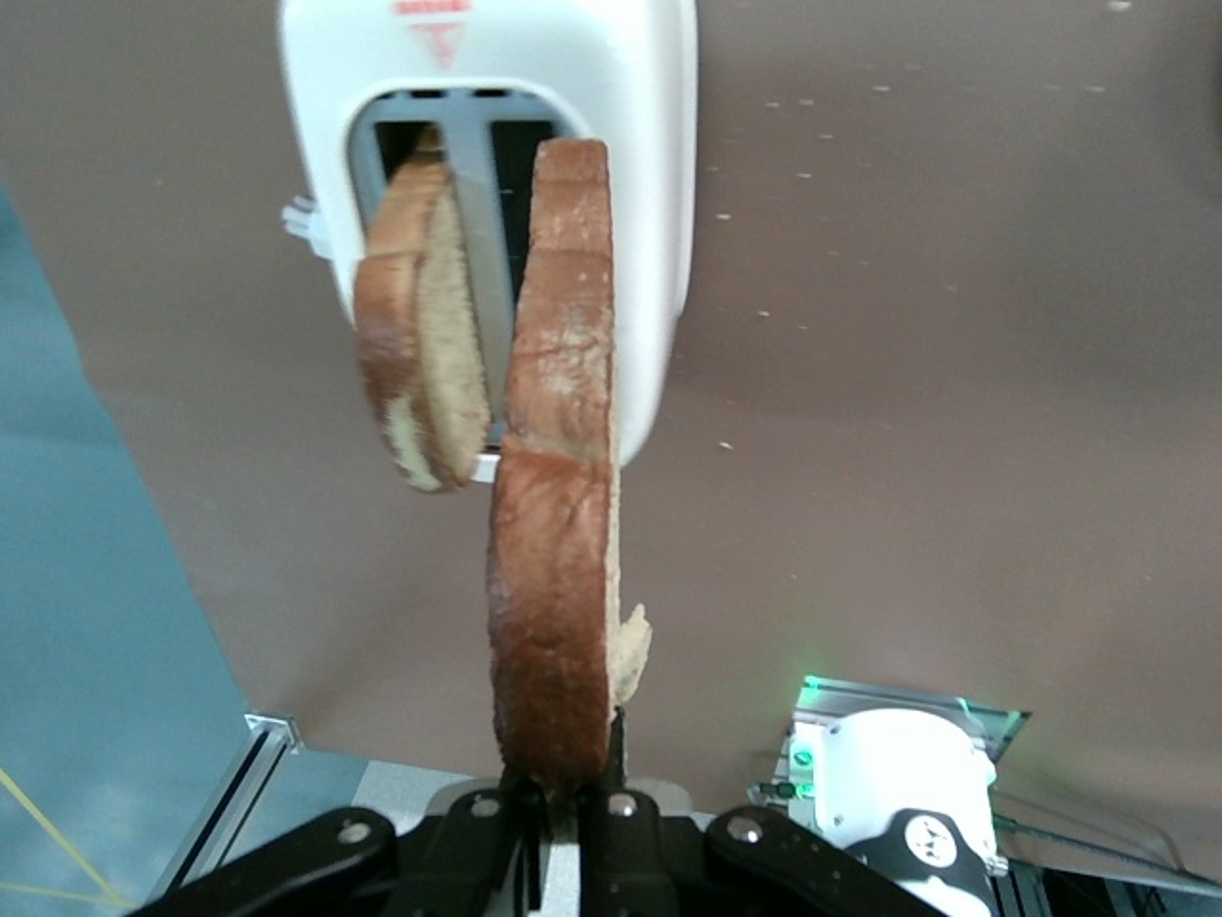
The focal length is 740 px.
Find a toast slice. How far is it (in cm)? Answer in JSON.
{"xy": [554, 480], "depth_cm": 11.6}
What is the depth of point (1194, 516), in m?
0.493
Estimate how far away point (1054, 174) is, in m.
0.378
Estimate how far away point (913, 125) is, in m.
0.373
